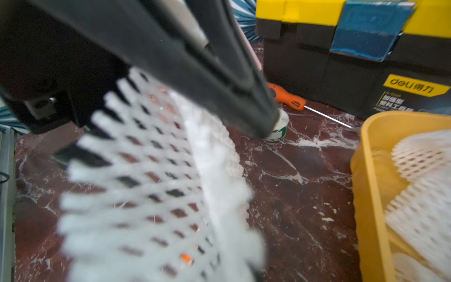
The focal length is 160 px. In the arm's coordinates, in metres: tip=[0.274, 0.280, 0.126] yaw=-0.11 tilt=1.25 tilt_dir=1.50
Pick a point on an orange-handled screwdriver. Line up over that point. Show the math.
Orange-handled screwdriver: at (285, 98)
Spot straight below the gripper: (235, 265)
Gap right in the image ≈ 0.115 m
Gap up in the image ≈ 0.242 m
Image right, in the arm's axes = (cos(yaw), sin(yaw)) = (cos(-0.11), sin(-0.11)) = (0.994, -0.110)
Image up, in the arm's axes = (-sin(yaw), cos(yaw)) = (0.110, 0.994)
Move = gap right × image right + gap up × image up = 0.115 × (0.994, -0.110) + 0.242 × (0.110, 0.994) = (0.141, 0.228) m
Target = tip + move = (0.274, 0.280) + (0.141, 0.228) = (0.415, 0.508) m
Length of the move = √(0.141² + 0.228²) = 0.268 m
Lined up to begin with (within 0.02 m)? 0.268 ≥ 0.02, so no
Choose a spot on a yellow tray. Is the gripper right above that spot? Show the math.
Yellow tray: at (384, 243)
Spot straight below the gripper: (235, 265)
Gap right in the image ≈ 0.115 m
Gap up in the image ≈ 0.001 m
Image right, in the arm's axes = (cos(yaw), sin(yaw)) = (cos(-0.11), sin(-0.11)) = (0.994, -0.110)
Image up, in the arm's axes = (-sin(yaw), cos(yaw)) = (0.110, 0.994)
Move = gap right × image right + gap up × image up = 0.115 × (0.994, -0.110) + 0.001 × (0.110, 0.994) = (0.114, -0.012) m
Target = tip + move = (0.274, 0.280) + (0.114, -0.012) = (0.388, 0.268) m
Length of the move = √(0.114² + (-0.012)²) = 0.115 m
Lined up (within 0.02 m)? 0.115 ≥ 0.02, so no
